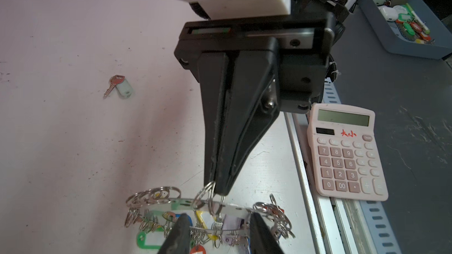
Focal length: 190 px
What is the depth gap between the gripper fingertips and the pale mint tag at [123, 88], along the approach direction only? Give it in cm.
27

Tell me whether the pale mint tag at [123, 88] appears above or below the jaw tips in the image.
above

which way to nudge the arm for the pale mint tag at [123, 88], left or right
left

